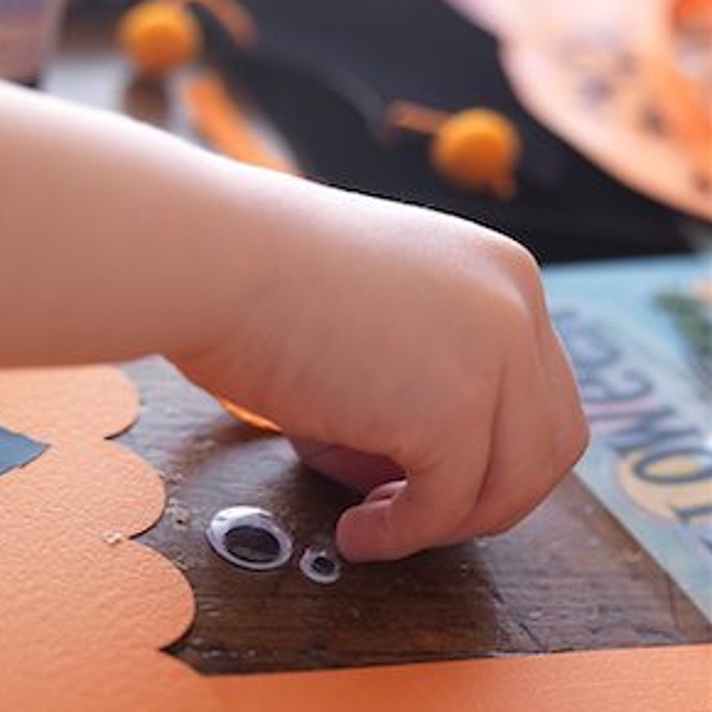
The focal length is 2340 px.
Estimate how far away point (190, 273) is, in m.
0.366
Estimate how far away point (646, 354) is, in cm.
50.3
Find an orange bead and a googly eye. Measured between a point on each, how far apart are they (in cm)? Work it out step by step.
Orange bead: pixel (477, 150), depth ≈ 57.0 cm
Googly eye: pixel (249, 538), depth ≈ 41.3 cm
Offset in the image plane ≈ 10.6 cm
Depth offset = 57.0 − 41.3 = 15.7 cm
Distance = √(offset in the image plane² + depth offset²) = √(10.6² + 15.7²) = 18.9 cm
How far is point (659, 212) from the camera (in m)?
0.580
